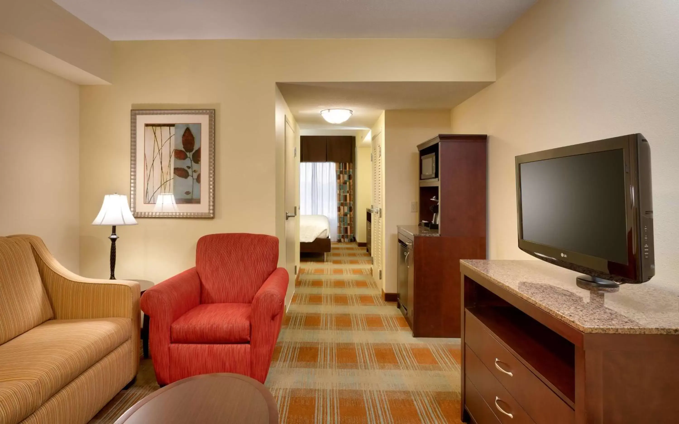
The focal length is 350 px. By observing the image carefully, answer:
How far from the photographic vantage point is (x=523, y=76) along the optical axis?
101 inches

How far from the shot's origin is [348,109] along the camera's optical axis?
4.04 meters

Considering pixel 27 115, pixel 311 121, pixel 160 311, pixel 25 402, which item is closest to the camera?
pixel 25 402

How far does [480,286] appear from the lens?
1.96 m

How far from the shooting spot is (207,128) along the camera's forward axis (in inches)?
119

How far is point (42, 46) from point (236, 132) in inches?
54.0

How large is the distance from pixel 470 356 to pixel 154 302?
1853 mm

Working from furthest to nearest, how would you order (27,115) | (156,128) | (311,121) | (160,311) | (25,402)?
(311,121) → (156,128) → (27,115) → (160,311) → (25,402)

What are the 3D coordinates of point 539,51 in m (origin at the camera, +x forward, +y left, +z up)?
(2.37, -1.37, 1.10)

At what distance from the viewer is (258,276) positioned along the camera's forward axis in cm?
269

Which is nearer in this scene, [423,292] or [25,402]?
[25,402]

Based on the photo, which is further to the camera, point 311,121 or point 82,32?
point 311,121

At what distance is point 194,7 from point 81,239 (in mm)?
2204

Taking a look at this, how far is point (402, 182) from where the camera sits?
159 inches

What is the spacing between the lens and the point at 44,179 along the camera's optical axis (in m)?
2.68

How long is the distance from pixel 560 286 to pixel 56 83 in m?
3.73

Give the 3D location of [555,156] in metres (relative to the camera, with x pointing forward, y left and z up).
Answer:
(1.60, -1.00, 0.26)

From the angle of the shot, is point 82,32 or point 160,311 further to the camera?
point 82,32

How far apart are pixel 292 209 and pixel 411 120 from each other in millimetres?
1742

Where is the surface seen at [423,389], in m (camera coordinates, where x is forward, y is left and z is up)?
(2.27, -0.55, -1.17)

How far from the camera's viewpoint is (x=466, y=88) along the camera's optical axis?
3.24 m

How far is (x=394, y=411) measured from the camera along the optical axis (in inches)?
80.4

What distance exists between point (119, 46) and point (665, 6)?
371cm
